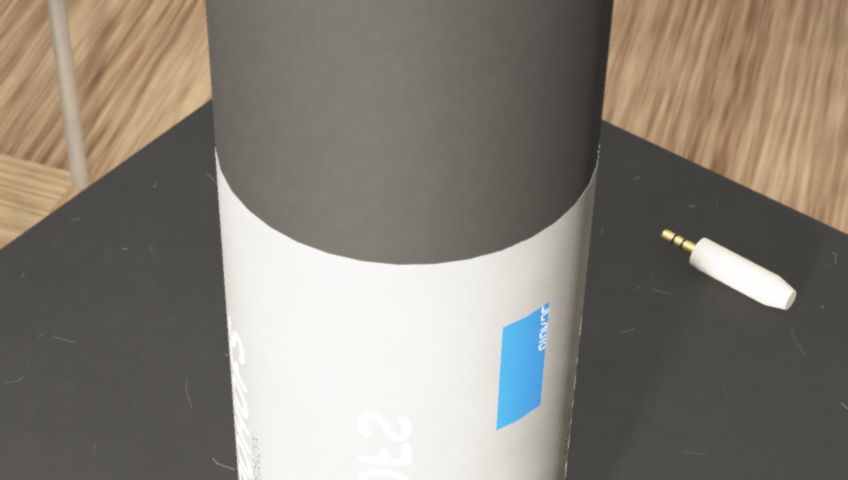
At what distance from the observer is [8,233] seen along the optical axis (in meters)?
1.10

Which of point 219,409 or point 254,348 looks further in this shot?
point 219,409

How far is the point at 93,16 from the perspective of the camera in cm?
127.1

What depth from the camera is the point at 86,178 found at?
1140 mm

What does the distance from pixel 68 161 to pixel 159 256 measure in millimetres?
510

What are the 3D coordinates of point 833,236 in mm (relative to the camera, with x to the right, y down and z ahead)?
(139, -1, 652)

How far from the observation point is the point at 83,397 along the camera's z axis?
1.939ft

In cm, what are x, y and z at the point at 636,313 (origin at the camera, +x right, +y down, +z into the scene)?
(6.9, 2.4, 62.3)

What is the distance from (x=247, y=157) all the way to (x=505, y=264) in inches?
2.37

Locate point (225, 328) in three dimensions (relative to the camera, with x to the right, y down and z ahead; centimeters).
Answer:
(-6.3, 2.8, 61.4)

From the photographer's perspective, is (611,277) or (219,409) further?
(611,277)

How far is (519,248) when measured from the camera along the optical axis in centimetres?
41.7

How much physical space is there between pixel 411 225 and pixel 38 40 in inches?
35.13

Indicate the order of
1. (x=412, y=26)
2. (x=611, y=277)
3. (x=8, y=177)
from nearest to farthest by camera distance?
1. (x=412, y=26)
2. (x=611, y=277)
3. (x=8, y=177)

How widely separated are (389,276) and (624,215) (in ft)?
0.85

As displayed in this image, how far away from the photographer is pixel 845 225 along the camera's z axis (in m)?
1.13

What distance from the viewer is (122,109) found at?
3.932ft

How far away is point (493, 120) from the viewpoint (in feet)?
1.27

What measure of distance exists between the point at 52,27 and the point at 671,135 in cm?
38.3

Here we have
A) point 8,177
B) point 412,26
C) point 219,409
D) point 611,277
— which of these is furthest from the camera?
point 8,177

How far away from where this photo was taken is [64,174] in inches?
44.90

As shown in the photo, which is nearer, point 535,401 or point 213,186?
point 535,401
